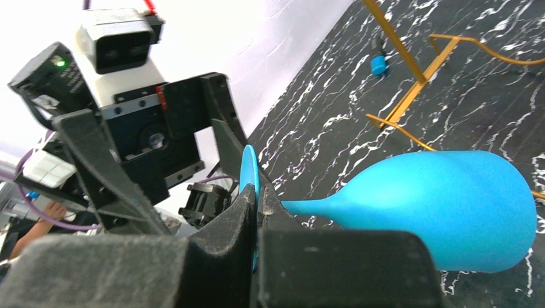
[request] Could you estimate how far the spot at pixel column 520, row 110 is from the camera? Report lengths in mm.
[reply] About 325 mm.
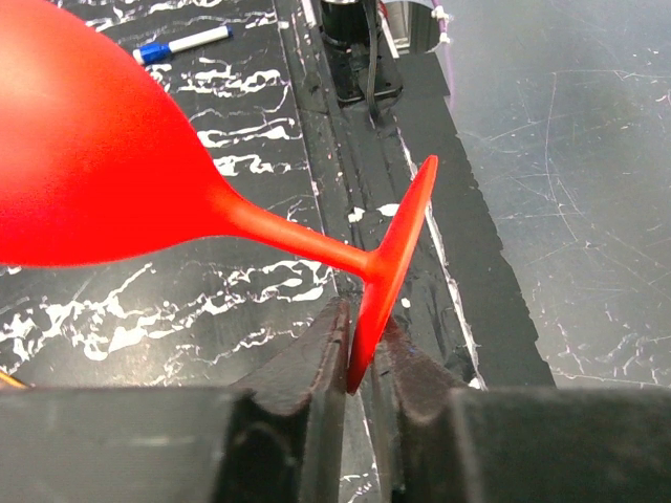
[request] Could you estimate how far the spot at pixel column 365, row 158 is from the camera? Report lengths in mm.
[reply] About 444 mm.
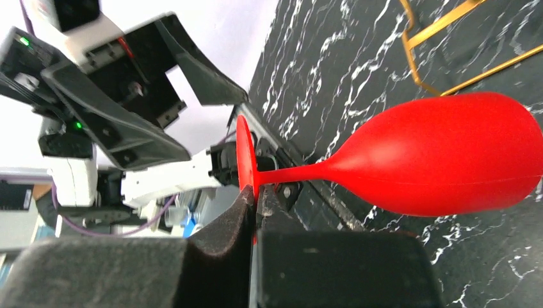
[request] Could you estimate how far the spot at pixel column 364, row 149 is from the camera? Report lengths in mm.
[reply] About 163 mm.
